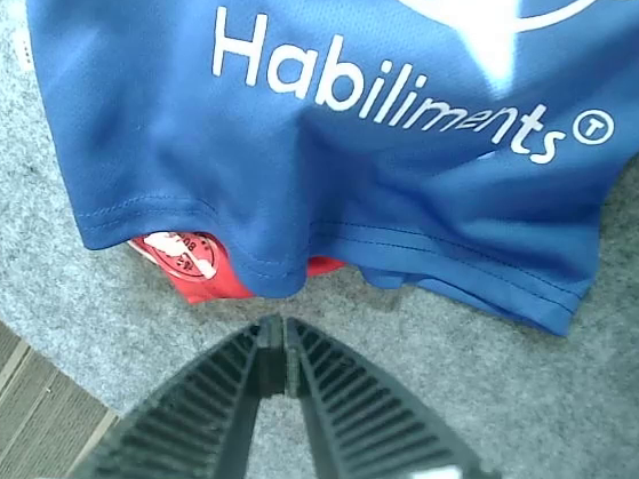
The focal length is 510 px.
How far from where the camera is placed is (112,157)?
7.77 inches

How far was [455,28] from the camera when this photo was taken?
0.153m

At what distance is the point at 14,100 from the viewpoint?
25.9cm

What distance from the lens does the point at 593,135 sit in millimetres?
180

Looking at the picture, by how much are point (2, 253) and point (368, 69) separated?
0.221 metres

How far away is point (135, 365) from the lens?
0.848ft

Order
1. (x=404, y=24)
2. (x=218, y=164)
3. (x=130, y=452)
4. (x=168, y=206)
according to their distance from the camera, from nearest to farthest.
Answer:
(x=130, y=452)
(x=404, y=24)
(x=218, y=164)
(x=168, y=206)

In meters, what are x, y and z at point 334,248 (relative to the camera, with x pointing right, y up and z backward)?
(0.006, -0.004, -0.206)

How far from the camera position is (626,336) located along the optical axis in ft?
0.715

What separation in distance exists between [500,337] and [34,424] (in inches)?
45.49

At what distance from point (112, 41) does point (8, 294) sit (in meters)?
0.160

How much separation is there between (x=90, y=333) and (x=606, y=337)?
24.1cm

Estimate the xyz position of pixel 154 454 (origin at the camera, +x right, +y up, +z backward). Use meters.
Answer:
(-0.027, -0.035, -0.084)

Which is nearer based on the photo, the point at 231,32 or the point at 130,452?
the point at 130,452

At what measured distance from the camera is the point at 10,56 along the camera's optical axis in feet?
0.846

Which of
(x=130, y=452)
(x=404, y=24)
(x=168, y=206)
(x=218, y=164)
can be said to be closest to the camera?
(x=130, y=452)

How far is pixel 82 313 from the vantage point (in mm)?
262

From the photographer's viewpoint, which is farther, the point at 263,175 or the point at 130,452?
the point at 263,175

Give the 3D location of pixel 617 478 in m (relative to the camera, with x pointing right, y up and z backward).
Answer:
(0.127, -0.102, -0.221)

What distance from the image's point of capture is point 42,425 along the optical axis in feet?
3.565

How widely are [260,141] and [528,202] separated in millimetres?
108

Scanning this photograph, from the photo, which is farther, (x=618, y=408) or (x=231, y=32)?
(x=618, y=408)

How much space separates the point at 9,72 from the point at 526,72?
24.2 cm
